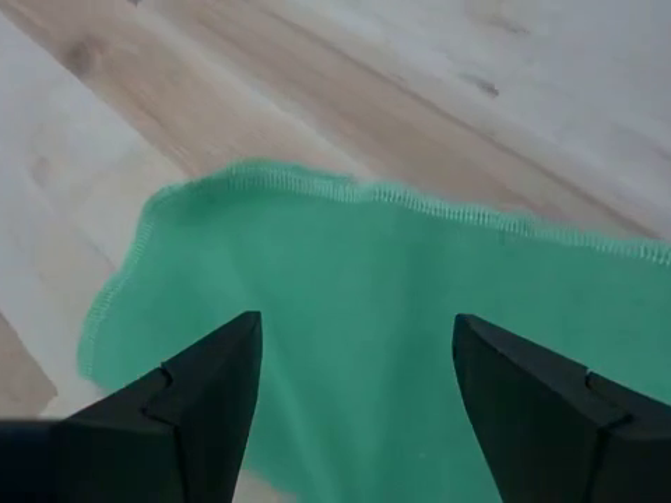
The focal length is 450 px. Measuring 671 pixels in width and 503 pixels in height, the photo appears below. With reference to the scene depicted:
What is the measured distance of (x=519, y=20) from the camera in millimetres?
175

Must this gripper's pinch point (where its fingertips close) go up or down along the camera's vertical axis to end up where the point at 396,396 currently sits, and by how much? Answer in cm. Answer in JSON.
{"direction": "down", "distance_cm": 2.4}

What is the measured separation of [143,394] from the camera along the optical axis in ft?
0.213

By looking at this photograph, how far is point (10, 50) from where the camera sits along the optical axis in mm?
217

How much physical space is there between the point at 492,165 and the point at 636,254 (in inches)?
2.03

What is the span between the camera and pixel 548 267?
14.3 centimetres

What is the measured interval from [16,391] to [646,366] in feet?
0.678

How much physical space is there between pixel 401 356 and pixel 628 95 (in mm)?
119

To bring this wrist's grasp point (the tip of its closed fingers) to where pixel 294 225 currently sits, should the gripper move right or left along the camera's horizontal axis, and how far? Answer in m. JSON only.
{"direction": "left", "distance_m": 0.021}

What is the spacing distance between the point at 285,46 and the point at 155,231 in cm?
9.3

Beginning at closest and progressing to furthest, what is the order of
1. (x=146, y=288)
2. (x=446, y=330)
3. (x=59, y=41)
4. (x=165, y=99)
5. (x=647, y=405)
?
(x=647, y=405)
(x=446, y=330)
(x=146, y=288)
(x=165, y=99)
(x=59, y=41)

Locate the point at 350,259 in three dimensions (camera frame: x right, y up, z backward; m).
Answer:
(0.005, -0.003, -0.153)

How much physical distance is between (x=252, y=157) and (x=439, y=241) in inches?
3.04

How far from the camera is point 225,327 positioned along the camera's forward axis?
9.4cm

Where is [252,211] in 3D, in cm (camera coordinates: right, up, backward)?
(-3.0, 1.4, -16.4)

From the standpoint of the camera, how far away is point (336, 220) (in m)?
0.158

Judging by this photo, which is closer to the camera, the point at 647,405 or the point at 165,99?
the point at 647,405

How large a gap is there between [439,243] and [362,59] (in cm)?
8.3

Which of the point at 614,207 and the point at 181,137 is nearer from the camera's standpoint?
the point at 614,207

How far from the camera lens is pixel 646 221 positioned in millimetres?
145

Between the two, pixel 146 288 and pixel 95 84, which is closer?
pixel 146 288

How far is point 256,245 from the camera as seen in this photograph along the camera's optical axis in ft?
0.522

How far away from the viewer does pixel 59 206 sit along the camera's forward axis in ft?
0.597

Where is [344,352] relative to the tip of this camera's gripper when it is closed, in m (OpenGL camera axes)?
(-0.003, -0.013, -0.034)

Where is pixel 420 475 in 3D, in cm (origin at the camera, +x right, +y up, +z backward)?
(2.4, -6.4, -13.0)

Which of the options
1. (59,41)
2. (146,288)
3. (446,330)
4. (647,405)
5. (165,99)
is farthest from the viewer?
(59,41)

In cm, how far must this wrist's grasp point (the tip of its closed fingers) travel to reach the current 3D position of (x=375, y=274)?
4.3
